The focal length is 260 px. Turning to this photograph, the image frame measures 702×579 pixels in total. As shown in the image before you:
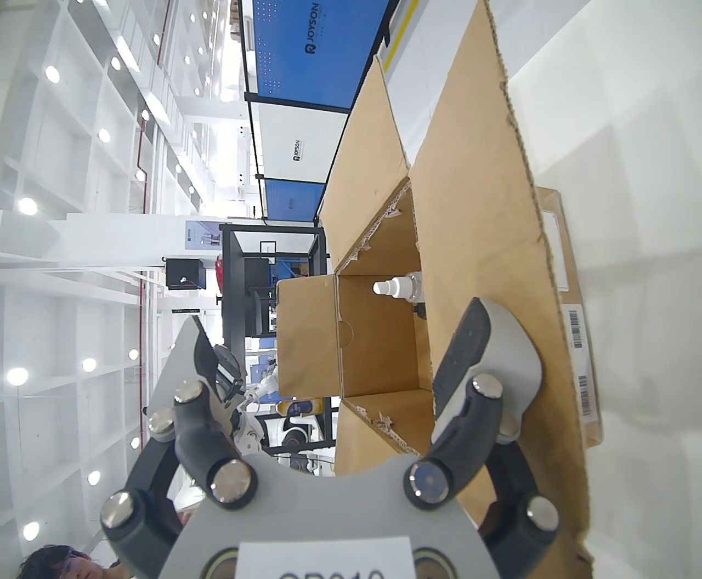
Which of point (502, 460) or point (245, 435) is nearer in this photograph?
point (502, 460)

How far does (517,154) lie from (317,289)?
1.450 feet

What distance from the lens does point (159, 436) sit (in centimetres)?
7.1

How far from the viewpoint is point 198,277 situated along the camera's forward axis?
10.400 feet

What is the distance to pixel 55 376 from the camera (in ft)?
10.702

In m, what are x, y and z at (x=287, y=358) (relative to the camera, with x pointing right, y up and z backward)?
(-0.111, -0.135, -0.508)

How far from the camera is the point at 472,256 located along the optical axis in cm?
11.4

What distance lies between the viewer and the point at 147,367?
14.775 feet

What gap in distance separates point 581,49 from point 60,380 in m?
5.223

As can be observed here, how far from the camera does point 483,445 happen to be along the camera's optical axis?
66mm

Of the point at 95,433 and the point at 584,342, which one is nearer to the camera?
the point at 584,342

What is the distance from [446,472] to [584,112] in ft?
1.015

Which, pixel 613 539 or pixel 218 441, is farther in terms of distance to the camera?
pixel 613 539

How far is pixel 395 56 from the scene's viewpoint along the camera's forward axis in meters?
2.004

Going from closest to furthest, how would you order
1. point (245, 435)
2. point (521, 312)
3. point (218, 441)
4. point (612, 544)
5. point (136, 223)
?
point (218, 441), point (521, 312), point (612, 544), point (245, 435), point (136, 223)

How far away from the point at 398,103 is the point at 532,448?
8.029 feet

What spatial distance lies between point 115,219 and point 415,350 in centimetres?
406.1

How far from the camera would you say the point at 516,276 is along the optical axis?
90 mm

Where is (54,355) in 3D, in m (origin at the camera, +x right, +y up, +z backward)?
(-3.895, -0.881, -3.309)

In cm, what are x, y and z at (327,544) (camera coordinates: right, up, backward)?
(-0.4, -4.9, -4.9)

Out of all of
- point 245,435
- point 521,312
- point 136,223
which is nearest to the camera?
point 521,312

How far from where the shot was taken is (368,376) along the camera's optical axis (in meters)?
0.477
